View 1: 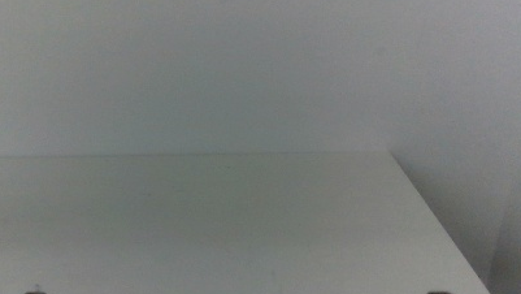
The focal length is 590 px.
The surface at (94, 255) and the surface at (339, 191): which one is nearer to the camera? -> The surface at (94, 255)
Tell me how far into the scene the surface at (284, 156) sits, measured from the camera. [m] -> 0.666 meters
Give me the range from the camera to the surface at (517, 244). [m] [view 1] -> 0.696 meters
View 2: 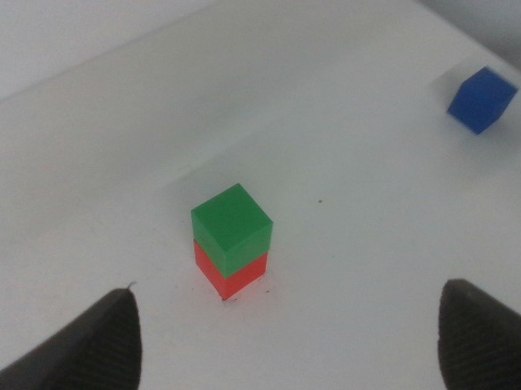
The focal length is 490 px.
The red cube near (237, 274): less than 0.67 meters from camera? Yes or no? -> Yes
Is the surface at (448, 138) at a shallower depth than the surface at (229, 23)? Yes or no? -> Yes
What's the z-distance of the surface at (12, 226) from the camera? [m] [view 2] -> 0.522 meters
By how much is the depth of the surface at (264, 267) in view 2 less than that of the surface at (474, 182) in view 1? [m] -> 0.229 meters
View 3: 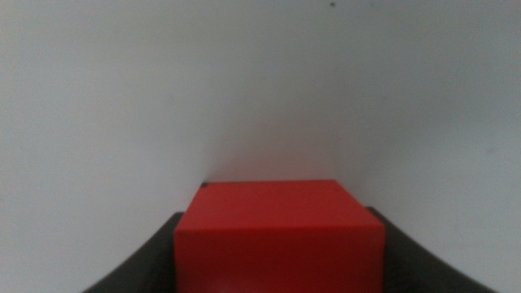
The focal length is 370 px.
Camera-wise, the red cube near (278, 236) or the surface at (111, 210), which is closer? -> The red cube near (278, 236)
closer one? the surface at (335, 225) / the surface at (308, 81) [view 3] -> The surface at (335, 225)
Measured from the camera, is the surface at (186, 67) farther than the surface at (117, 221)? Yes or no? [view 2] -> Yes
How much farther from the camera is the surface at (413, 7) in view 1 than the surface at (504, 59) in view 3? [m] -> 0.477 meters
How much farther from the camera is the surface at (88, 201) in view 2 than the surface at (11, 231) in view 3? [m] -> 0.399 meters
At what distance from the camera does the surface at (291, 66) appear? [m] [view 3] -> 0.140 meters
